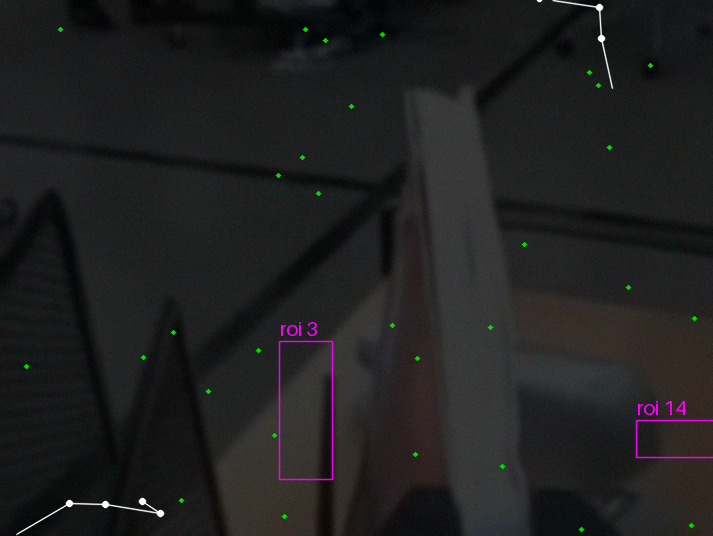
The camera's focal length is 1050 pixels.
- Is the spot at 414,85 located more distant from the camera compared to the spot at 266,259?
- Yes.
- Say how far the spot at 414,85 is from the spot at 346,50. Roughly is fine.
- 0.4 m.
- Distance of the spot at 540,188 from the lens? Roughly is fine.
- 2.8 m.
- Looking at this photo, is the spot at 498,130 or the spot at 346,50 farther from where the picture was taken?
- The spot at 346,50.
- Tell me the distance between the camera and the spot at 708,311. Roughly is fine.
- 2.2 m.
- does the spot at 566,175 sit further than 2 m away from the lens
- Yes.
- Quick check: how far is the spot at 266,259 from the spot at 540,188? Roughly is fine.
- 0.8 m.
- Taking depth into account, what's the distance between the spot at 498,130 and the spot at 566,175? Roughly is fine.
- 0.4 m.
